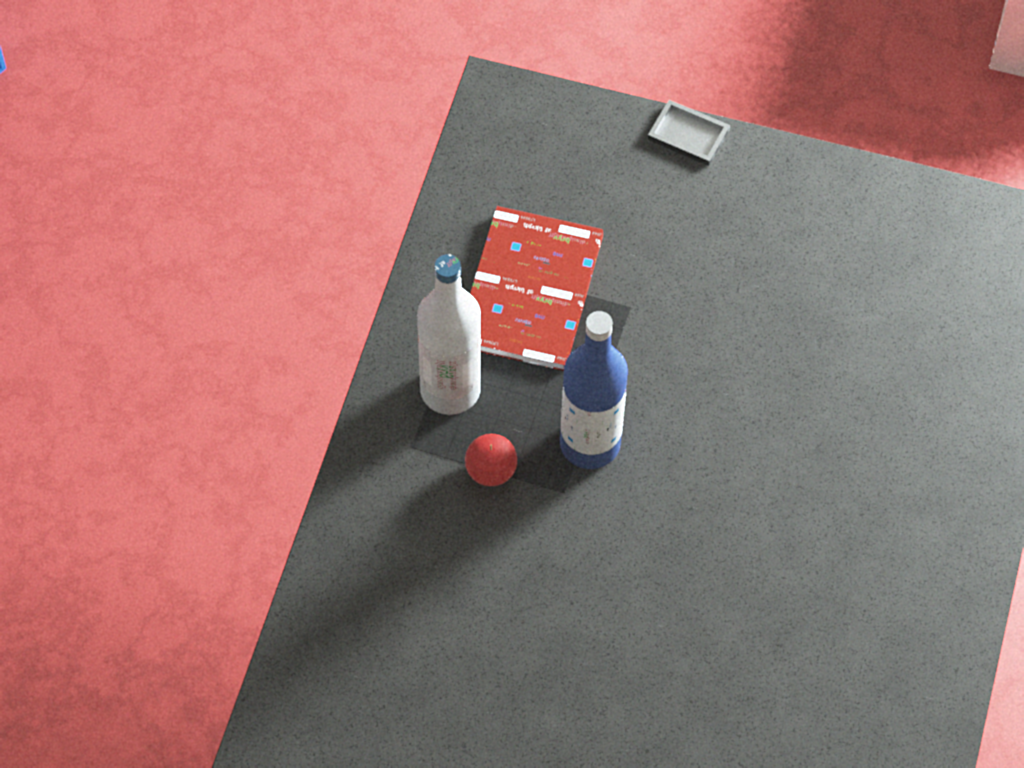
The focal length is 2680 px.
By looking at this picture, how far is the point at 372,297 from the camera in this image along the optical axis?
164.80 inches

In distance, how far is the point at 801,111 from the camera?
4362 millimetres

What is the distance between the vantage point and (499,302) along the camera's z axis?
3.45m

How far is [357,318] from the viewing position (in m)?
4.17

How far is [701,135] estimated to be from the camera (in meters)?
3.59

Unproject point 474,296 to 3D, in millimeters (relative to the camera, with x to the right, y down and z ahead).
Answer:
(-48, -113, 3452)

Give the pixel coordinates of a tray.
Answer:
(688, 132)

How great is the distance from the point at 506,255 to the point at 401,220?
0.80 m

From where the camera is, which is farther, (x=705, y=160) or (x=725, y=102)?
(x=725, y=102)

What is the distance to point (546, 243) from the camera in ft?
11.45

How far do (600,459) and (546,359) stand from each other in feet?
0.53

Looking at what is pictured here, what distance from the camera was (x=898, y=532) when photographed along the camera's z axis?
10.878 ft

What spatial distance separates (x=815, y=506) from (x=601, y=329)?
417 millimetres

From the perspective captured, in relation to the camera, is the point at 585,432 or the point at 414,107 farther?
the point at 414,107

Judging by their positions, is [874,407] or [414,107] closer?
[874,407]

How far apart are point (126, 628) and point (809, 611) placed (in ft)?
3.72

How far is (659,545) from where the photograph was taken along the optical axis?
330.4 centimetres

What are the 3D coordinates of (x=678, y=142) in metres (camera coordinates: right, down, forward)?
(0.222, -0.323, 3.585)
